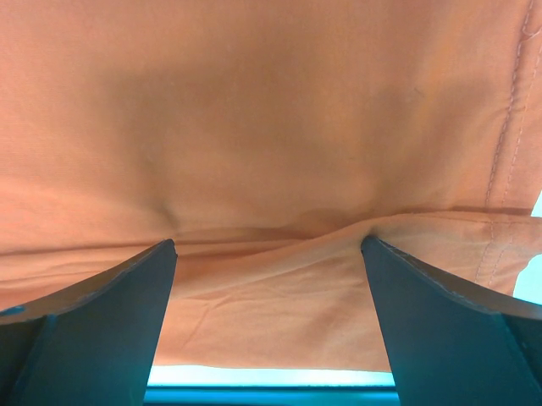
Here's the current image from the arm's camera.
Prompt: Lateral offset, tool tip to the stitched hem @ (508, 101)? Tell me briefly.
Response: Something like 8.1 cm right.

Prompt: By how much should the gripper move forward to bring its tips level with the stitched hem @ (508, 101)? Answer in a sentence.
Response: It's 1.6 cm.

